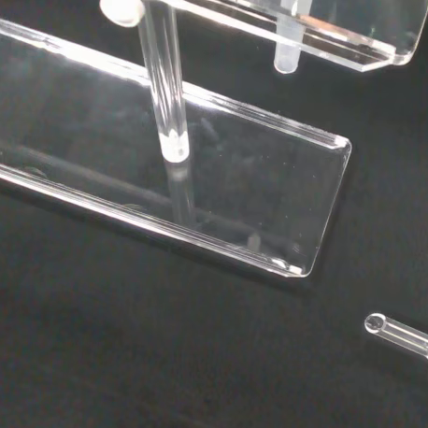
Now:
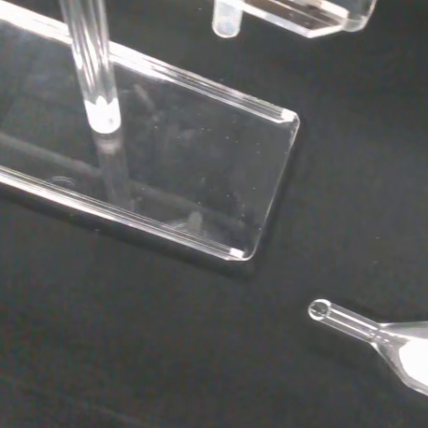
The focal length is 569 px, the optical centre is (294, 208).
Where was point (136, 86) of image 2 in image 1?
[203, 119]
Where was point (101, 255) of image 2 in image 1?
[173, 273]
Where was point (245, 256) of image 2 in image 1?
[303, 273]
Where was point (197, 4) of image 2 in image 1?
[255, 43]
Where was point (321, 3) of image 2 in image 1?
[371, 42]
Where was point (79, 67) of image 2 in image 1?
[156, 104]
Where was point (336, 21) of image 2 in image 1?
[386, 57]
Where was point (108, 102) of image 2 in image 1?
[180, 134]
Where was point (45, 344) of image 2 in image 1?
[124, 353]
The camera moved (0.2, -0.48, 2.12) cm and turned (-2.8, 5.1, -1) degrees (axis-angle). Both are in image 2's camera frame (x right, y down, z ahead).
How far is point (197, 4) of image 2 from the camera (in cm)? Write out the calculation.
Match in image 1: (255, 43)
Lens distortion: small
With the camera's turn undone = (255, 43) rotated by (2.8, -5.1, 1) degrees = (206, 9)
Disparity in x = 206 - 197 = 9 px, too small to triangulate
Estimated depth ≈ 35.4 cm
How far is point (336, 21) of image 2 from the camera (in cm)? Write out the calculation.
Match in image 1: (386, 57)
Lens distortion: small
With the camera's turn undone = (386, 57) rotated by (2.8, -5.1, 1) degrees = (338, 30)
Disparity in y = 30 - 21 = 9 px, too small to triangulate
Estimated depth ≈ 14.1 cm
